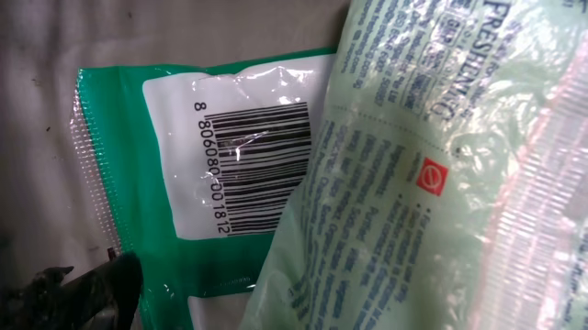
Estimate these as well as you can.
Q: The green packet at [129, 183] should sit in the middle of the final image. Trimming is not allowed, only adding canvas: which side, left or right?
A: left
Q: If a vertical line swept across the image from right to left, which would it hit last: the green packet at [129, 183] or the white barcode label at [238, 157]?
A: the green packet
